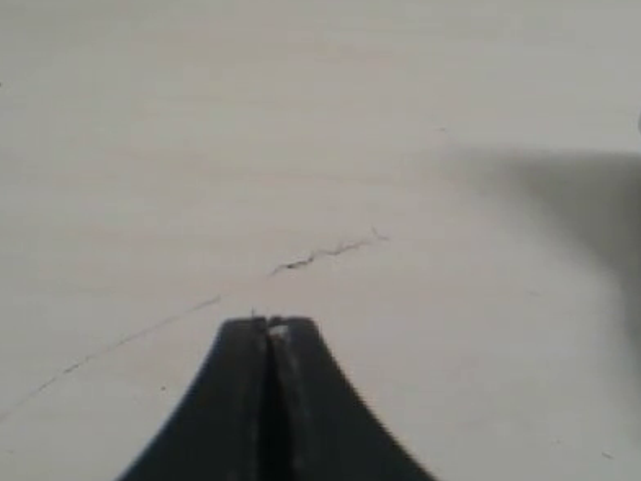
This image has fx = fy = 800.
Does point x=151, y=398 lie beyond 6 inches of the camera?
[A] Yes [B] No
A
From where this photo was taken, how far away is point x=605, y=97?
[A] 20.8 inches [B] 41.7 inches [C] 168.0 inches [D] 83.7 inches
A
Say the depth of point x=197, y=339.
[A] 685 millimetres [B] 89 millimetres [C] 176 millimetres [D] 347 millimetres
D
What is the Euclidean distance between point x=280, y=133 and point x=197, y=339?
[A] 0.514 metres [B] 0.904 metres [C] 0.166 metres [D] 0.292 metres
C
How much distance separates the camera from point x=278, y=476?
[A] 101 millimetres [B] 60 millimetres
A
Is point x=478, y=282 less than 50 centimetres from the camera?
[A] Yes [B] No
A
